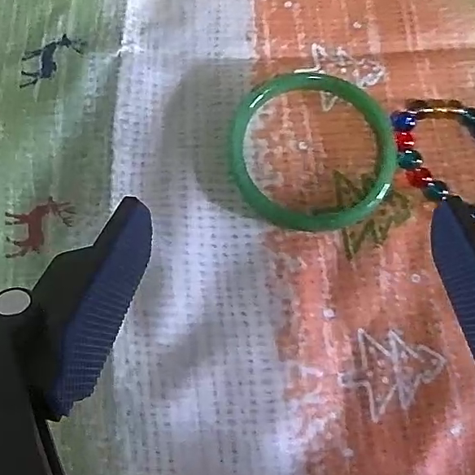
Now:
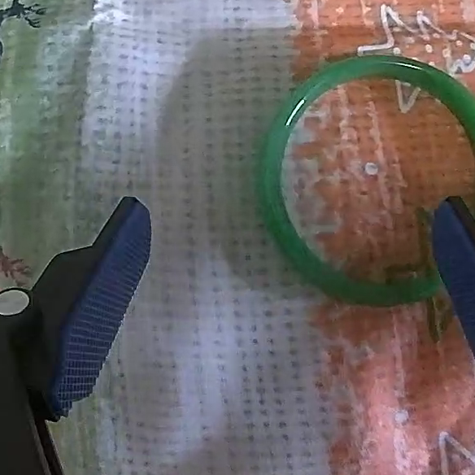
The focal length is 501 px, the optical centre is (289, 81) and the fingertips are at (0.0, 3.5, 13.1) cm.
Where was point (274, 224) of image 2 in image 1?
[239, 180]
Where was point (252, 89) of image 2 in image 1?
[226, 95]
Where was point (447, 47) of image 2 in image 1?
[357, 69]
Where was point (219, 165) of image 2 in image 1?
[203, 142]
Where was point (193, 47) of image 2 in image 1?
[187, 69]
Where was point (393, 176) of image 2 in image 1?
[317, 151]
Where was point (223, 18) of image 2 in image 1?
[207, 51]
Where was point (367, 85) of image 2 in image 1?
[300, 94]
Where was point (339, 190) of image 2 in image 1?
[281, 159]
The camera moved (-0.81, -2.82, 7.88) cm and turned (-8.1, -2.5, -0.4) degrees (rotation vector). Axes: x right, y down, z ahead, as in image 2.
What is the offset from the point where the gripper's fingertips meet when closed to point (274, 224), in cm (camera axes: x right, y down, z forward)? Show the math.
Same point in image 1: (239, 180)
Lens distortion: small
Without the rotation = (239, 180) rotated by (8.1, 2.5, 0.4) degrees = (261, 107)
Disparity in y = 107 - 224 = -117 px
Pixels from centre = 107 - 81 = 26 px
Depth = (focal length * move down - pixels from centre * move ahead) / disparity = (501 * (-2.82) - 26 * 7.88) / (-117) = (-1412.82 - 204.88) / (-117) = -1617.7 / (-117) = 13.8 cm
Right of the camera = (x - centre x) * depth / focal length = (274 - 289) * 13.8 / 501 = -0.4 cm
Down from the camera = (y - centre y) * depth / focal length = (224 - 81) * 13.8 / 501 = 3.9 cm
From the fingertips = (right, down, depth) - fingertips = (-0.4, 3.9, 13.8) - (0.0, 3.5, 13.1) = (-0.4, 0.4, 0.7) cm
Would closing now pinch that exact spot? maybe
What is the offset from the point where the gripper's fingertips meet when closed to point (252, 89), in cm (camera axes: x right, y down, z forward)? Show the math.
Same point in image 1: (226, 95)
Lens distortion: small
Without the rotation = (226, 95) rotated by (8.1, 2.5, 0.4) degrees = (248, 24)
Disparity in y = 24 - 89 = -65 px
Pixels from centre = 24 - 81 = -57 px
Depth = (focal length * move down - pixels from centre * move ahead) / disparity = (501 * (-2.82) - (-57) * 7.88) / (-65) = (-1412.82 - (-449.16)) / (-65) = -963.66 / (-65) = 14.8 cm
Right of the camera = (x - centre x) * depth / focal length = (252 - 289) * 14.8 / 501 = -1.1 cm
Down from the camera = (y - centre y) * depth / focal length = (89 - 81) * 14.8 / 501 = 0.2 cm
From the fingertips = (right, down, depth) - fingertips = (-1.1, 0.2, 14.8) - (0.0, 3.5, 13.1) = (-1.1, -3.3, 1.7) cm
Would closing now pinch that exact spot? no
